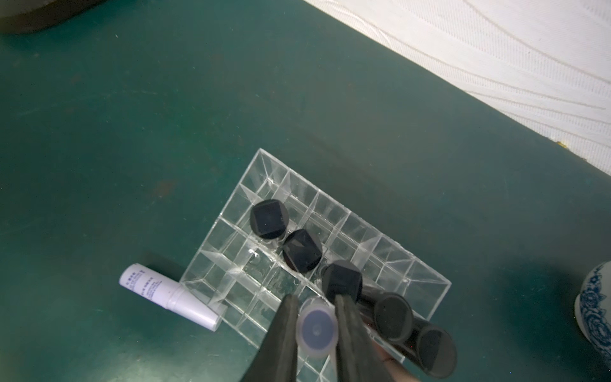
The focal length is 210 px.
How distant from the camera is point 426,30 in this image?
0.273 metres

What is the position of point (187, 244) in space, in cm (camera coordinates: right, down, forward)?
(-11.1, 4.8, 19.1)

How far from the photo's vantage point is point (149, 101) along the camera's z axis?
23.2 cm

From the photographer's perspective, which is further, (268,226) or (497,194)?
(497,194)

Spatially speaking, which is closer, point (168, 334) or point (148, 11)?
point (168, 334)

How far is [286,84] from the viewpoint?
26.0 cm

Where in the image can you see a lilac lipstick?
[317, 331]

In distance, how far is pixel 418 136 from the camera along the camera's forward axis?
0.255 m

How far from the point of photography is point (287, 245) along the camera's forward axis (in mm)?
109

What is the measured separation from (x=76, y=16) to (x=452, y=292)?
50.6 cm

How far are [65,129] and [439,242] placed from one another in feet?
1.272

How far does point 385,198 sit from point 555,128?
0.833 feet

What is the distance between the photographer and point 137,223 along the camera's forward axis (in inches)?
7.53

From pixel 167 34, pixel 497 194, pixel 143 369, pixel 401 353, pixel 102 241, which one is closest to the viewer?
pixel 401 353

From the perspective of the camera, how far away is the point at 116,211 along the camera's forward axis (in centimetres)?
19.3

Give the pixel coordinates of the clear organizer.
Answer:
(426,281)

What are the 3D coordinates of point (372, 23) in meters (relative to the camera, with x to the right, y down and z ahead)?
(0.084, -0.212, 0.298)

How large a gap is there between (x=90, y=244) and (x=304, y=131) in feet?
0.709

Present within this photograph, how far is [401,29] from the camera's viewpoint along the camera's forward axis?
28.6 centimetres
